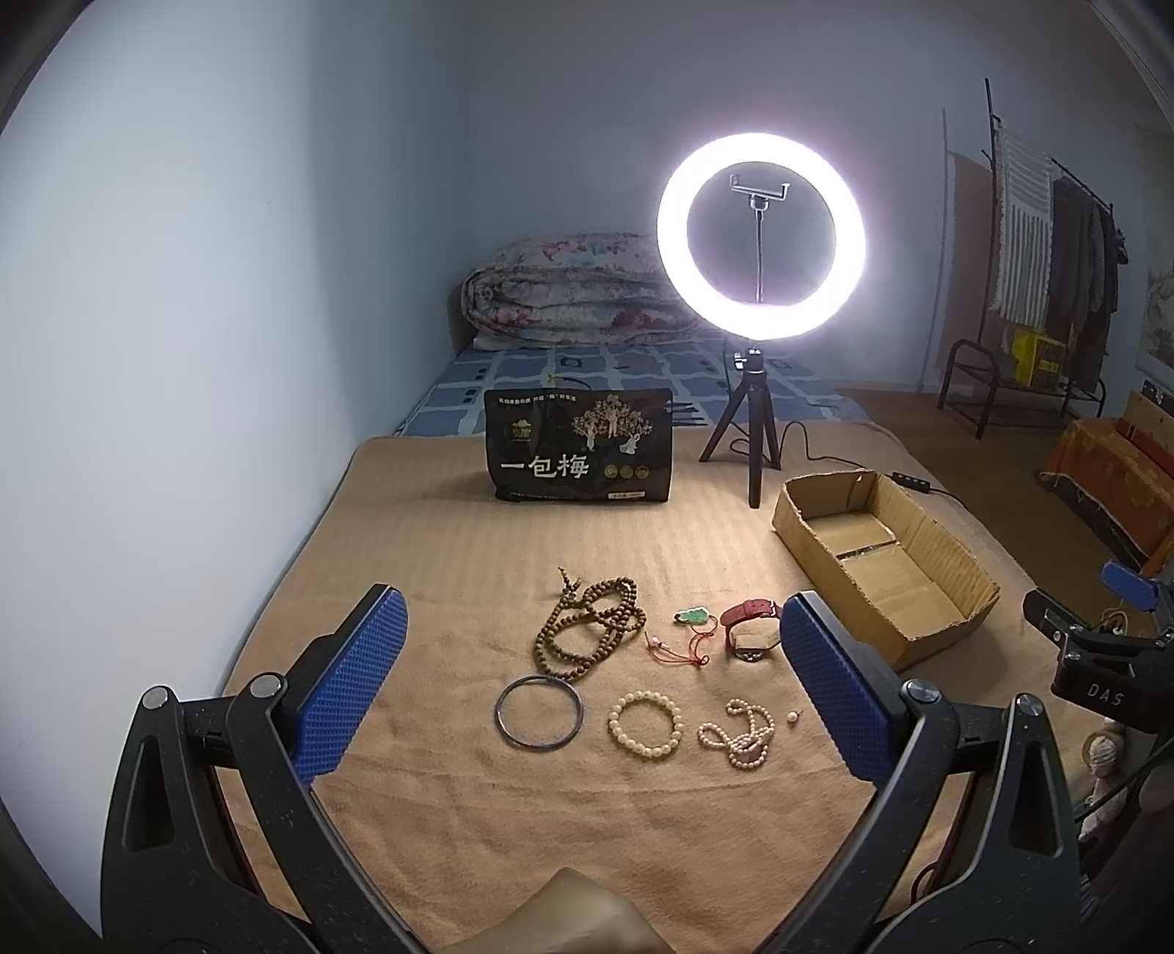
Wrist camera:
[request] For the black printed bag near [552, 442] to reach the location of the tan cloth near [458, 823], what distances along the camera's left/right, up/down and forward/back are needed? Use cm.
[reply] left 5, down 28 and back 33
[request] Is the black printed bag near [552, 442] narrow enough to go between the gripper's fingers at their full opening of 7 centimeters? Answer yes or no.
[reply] No.
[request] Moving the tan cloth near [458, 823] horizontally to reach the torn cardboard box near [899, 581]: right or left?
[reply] right
